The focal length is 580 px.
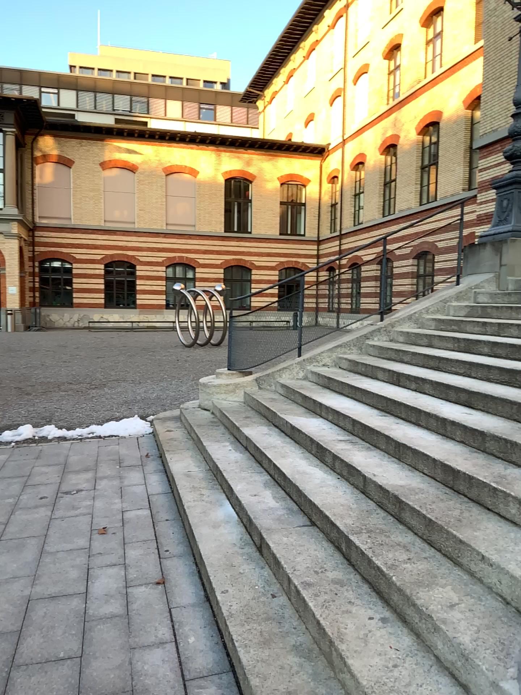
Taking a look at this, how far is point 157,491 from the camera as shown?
15.5ft

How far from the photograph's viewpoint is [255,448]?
16.1ft

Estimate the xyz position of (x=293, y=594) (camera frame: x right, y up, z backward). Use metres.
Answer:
(0.16, -1.20, -2.72)

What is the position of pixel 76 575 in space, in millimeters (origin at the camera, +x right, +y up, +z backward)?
(-1075, -1381, -3377)

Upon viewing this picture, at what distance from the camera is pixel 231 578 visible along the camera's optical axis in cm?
303

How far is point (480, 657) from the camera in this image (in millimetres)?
1913

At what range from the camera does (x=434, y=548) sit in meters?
2.70

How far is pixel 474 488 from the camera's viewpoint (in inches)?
116

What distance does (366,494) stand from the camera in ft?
11.4

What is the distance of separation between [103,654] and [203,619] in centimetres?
50

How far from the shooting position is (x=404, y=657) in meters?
2.13

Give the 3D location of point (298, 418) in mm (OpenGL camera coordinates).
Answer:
(336, -672, -4953)

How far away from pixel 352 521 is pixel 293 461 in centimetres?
116

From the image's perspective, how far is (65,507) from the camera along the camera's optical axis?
4441mm

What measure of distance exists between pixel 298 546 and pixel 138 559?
111 centimetres

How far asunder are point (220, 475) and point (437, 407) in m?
1.78

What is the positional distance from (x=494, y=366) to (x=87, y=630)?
130 inches
